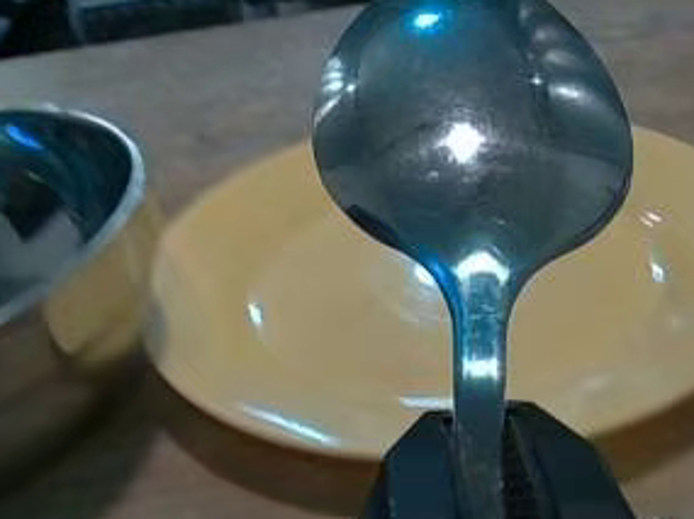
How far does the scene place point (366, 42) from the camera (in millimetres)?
151

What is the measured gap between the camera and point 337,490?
240 millimetres

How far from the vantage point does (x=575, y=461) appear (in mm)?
88

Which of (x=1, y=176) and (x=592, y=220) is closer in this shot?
(x=592, y=220)

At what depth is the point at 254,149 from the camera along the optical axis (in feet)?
1.37

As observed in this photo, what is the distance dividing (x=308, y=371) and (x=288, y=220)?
79 mm

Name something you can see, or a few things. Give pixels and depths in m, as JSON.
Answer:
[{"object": "metal spoon", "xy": [473, 162], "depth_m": 0.133}]

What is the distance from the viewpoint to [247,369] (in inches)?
10.37

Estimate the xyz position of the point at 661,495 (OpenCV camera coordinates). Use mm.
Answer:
(69, 52, 217)

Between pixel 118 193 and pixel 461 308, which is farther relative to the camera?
pixel 118 193

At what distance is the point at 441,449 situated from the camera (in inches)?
3.56

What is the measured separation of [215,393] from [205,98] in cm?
25.6

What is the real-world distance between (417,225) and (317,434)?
0.12 meters

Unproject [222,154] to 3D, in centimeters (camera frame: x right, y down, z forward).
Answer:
(-5.2, -4.3, 41.6)

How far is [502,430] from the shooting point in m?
0.10

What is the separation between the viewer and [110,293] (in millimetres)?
247

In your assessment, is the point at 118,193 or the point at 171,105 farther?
the point at 171,105

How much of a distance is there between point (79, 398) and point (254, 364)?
4.6 cm
